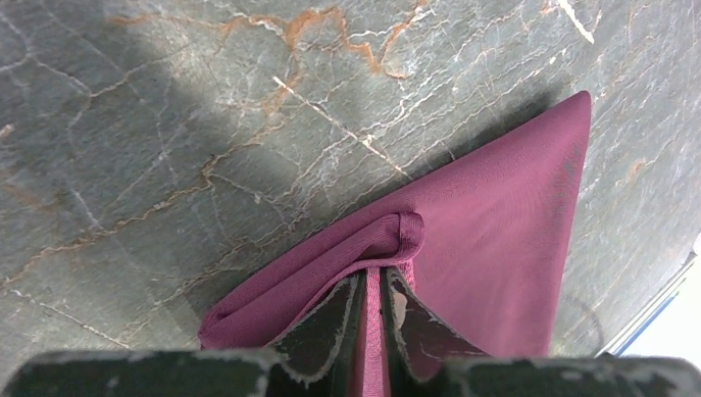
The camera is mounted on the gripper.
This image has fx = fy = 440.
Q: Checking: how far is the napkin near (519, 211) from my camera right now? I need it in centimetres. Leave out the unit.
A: 19.7
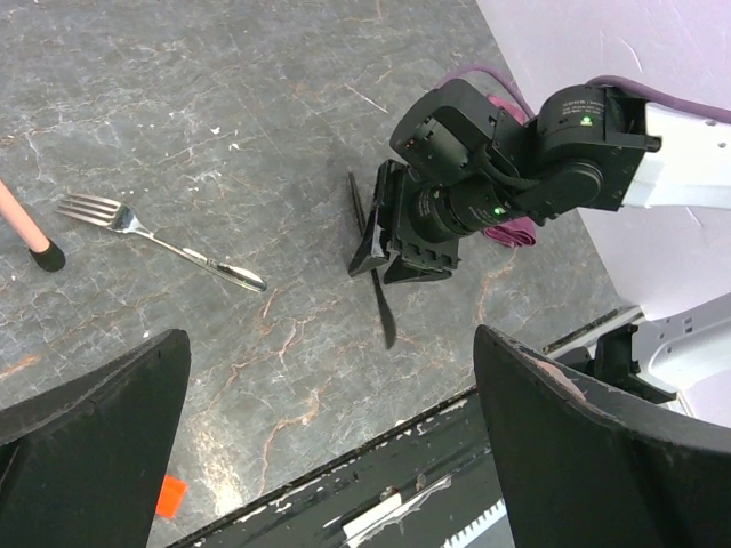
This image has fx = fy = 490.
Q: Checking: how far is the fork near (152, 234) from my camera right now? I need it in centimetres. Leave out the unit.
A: 42.9
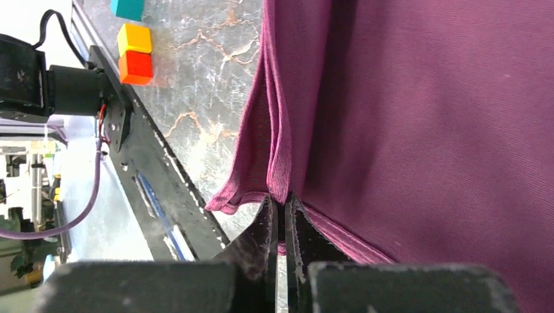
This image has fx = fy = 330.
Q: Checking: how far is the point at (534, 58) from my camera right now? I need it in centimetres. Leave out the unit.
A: 10.0
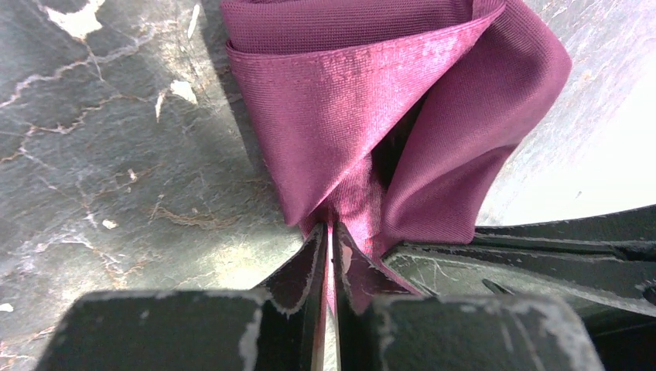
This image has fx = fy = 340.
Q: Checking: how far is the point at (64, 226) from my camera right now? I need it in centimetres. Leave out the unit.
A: 8.5
